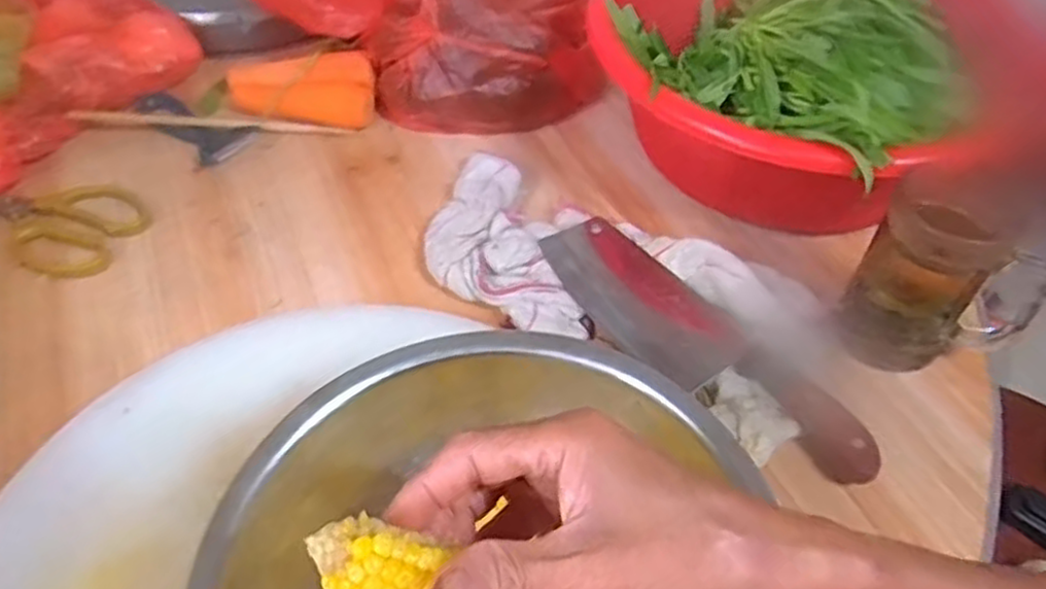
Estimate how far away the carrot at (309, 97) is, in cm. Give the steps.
Endpoints: (227, 89), (374, 89)
Real size ≈ 14.6 cm
Size in the image = 374 - 227 = 147 px
Focal length ≈ 750 px
Depth = focal length × real size / size in the image = 750 × 14.6 / 147 = 74.5 cm
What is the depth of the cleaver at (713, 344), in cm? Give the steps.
Endpoints: (550, 237), (869, 481)
Real size ≈ 29.5 cm
Size in the image = √((869 - 550)² + (481 - 237)²) = 402 px
Depth = focal length × real size / size in the image = 750 × 29.5 / 402 = 55.0 cm
